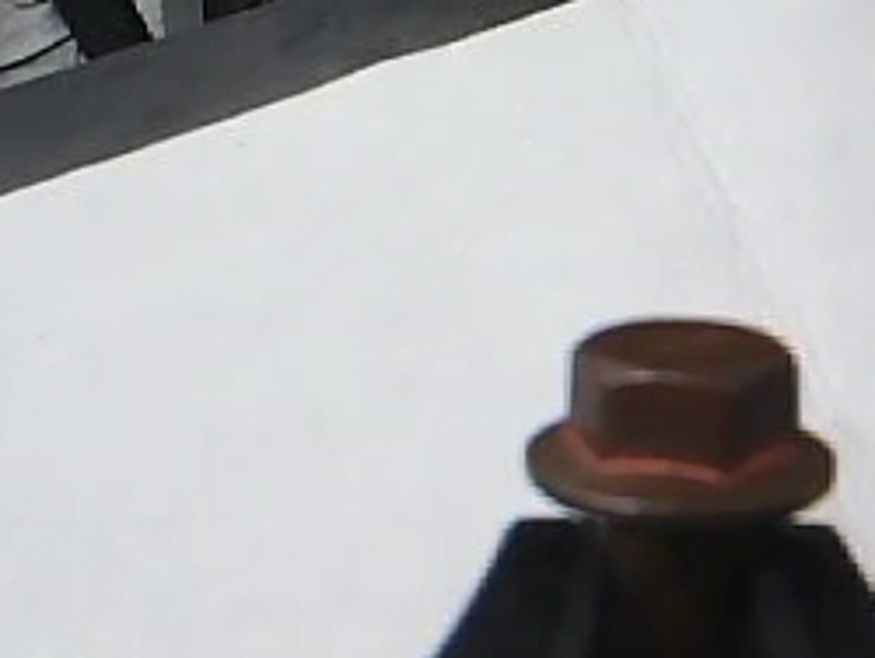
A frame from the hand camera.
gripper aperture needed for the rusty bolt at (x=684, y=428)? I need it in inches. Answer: I'd estimate 0.6 inches.
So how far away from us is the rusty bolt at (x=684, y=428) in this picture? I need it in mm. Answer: Close to 109 millimeters.
